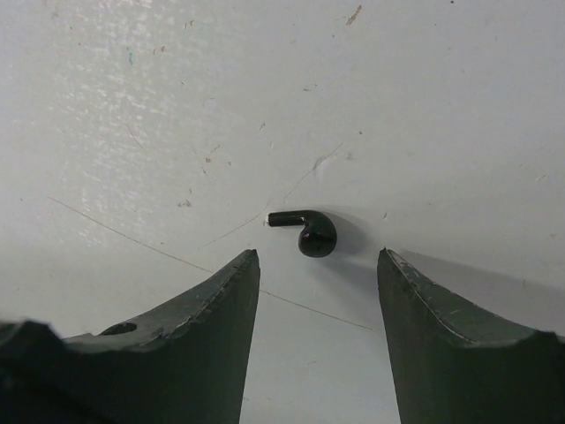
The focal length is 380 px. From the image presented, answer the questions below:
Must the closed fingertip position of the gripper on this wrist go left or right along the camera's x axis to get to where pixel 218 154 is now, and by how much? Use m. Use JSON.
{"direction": "left", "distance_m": 0.042}

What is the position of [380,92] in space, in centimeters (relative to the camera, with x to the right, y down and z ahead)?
(3.5, -4.3, 13.3)

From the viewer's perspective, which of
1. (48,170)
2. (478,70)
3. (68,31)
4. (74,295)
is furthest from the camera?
(74,295)

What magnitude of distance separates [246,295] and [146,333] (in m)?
0.052

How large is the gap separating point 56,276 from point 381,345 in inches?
7.77

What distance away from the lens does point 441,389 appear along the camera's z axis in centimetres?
6.8

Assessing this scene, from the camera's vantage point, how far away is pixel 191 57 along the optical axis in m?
0.162

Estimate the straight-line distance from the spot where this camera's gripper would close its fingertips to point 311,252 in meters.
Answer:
0.005

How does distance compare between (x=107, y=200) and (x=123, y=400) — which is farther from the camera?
(x=107, y=200)

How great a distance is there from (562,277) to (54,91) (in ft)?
0.788

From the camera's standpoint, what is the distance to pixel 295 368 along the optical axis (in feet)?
0.599

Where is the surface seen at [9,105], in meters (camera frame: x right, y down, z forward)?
(-0.146, -0.057, 0.218)

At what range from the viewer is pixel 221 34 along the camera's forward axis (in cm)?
15.3

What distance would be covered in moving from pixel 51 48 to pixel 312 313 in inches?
6.99

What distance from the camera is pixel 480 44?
0.115 meters

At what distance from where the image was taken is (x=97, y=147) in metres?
0.198

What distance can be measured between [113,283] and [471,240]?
188 millimetres

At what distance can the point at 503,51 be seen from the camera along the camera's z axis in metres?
0.113

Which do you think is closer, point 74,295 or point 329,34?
point 329,34

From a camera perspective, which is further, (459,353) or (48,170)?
(48,170)

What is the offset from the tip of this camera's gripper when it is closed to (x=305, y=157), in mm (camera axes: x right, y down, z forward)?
(-5, -39, 3)

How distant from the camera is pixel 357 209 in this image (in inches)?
5.83

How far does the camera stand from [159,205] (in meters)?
0.191

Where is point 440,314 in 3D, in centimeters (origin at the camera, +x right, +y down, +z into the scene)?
(3.5, 2.2, 8.0)

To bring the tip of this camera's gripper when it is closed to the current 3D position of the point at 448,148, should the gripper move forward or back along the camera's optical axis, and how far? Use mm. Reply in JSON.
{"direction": "back", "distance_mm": 21}

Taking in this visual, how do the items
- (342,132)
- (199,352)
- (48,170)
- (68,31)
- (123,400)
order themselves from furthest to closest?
1. (48,170)
2. (68,31)
3. (342,132)
4. (199,352)
5. (123,400)

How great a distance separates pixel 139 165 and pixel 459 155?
145 mm
